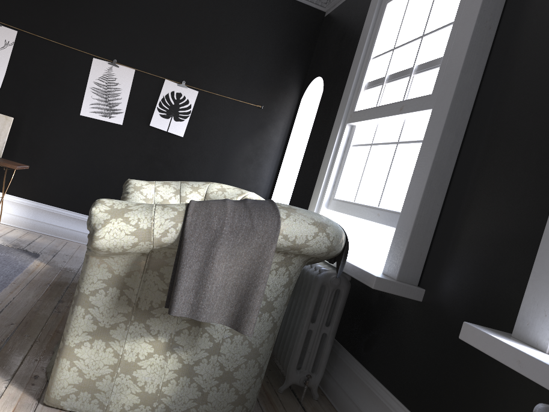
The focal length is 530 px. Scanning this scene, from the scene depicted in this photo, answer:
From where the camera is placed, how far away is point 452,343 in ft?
8.08

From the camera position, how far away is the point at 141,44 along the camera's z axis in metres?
6.15

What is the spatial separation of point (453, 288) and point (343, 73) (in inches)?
124

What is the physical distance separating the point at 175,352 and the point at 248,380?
411mm

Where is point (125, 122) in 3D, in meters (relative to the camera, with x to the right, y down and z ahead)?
(-1.71, -0.96, 6.18)

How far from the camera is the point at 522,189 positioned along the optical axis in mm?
2311

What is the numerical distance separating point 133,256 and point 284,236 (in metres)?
0.65

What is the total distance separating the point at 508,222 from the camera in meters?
2.34

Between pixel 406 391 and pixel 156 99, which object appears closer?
pixel 406 391

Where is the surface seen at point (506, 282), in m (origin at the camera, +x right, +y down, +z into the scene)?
(0.98, 0.32, 2.24)

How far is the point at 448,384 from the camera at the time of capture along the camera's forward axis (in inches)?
94.9

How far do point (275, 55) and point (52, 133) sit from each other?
274 centimetres

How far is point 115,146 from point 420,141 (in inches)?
158

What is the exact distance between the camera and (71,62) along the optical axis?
5990mm

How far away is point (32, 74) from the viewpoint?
591 centimetres

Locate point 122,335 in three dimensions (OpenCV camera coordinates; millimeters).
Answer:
(-658, 562, 2324)

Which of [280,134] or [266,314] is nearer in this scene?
[266,314]

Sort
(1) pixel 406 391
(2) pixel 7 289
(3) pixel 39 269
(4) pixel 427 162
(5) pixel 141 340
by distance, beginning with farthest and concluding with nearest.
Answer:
1. (3) pixel 39 269
2. (2) pixel 7 289
3. (4) pixel 427 162
4. (1) pixel 406 391
5. (5) pixel 141 340

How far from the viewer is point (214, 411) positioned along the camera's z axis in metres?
2.49

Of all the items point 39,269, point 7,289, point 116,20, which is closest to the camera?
point 7,289

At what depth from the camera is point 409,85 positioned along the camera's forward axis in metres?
3.50

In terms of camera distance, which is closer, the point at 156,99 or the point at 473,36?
the point at 473,36

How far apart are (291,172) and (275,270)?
4151 mm
